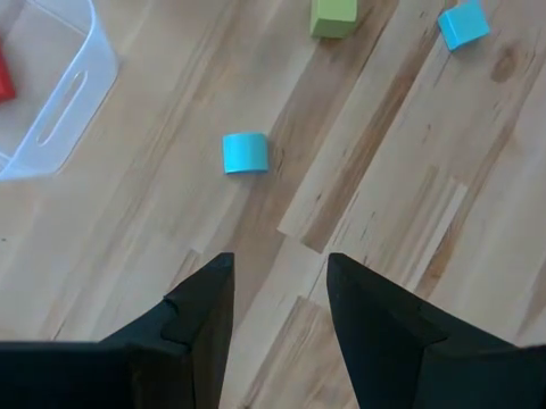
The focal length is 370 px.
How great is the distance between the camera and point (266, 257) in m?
0.313

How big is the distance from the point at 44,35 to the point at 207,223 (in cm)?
20.3

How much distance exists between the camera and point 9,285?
289 mm

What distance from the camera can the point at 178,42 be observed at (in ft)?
0.993

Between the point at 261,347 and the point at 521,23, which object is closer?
the point at 261,347

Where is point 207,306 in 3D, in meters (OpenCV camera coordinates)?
(-0.013, 0.020, 0.070)

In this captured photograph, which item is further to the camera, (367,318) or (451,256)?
(451,256)

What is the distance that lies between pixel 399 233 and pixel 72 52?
315 mm

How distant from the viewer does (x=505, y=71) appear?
33.5cm

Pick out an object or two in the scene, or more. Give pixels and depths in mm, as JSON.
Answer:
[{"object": "teal block", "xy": [246, 153], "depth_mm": 295}]

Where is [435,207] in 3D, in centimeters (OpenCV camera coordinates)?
(14.2, 0.3, 33.0)

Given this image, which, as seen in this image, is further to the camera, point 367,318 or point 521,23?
point 521,23

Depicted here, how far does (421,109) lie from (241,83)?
0.517 feet

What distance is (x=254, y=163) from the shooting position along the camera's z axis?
295mm

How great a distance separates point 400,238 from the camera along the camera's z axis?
1.071 feet

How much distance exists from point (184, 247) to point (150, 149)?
0.283 feet

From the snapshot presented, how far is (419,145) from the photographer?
0.327m

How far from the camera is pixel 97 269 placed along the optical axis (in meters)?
0.297
